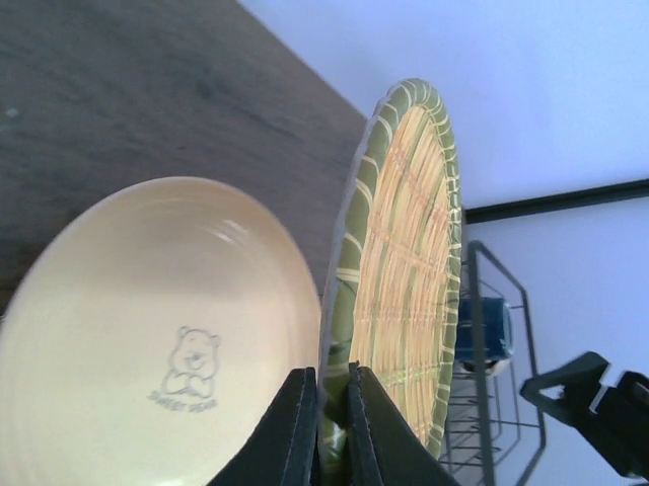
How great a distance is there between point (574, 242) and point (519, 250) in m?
0.105

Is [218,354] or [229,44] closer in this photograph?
[218,354]

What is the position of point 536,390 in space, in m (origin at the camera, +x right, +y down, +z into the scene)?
(0.166, 0.115, 0.314)

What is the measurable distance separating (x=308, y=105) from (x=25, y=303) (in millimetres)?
288

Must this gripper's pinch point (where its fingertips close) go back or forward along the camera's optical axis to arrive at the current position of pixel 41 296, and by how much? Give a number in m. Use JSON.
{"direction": "forward", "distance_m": 0.064}

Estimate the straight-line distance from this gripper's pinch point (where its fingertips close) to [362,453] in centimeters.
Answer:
3.7

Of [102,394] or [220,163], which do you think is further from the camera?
[220,163]

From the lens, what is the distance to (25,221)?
0.164m

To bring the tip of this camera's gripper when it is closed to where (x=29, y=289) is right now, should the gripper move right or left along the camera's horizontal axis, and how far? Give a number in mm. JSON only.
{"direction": "left", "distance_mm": 117}

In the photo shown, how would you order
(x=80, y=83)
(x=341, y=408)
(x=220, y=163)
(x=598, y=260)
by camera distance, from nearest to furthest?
(x=341, y=408), (x=80, y=83), (x=220, y=163), (x=598, y=260)

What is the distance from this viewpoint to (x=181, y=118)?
24.1 centimetres

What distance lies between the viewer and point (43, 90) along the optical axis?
177 millimetres

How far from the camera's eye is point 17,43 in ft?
0.560

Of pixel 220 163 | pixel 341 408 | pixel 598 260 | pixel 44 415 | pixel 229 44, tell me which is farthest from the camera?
pixel 598 260

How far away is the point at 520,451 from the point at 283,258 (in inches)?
28.00

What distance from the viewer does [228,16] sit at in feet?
0.958

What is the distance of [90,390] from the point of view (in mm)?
176

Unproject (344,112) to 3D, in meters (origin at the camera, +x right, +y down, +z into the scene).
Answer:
(0.017, -0.148, 0.438)

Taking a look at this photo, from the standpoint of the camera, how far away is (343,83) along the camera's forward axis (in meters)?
0.420

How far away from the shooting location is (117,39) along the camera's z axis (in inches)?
8.32

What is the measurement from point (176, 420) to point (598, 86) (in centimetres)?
52.7

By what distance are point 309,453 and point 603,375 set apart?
34.9 centimetres

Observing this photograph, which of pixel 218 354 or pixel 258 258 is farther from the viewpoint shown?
pixel 258 258

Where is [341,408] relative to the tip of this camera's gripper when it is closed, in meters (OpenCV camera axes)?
(0.002, -0.002, -0.015)

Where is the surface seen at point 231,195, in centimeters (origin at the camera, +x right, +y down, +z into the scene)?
(-5.6, -2.9, 23.0)

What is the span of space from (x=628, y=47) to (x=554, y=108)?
11.2 centimetres

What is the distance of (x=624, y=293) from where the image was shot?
756mm
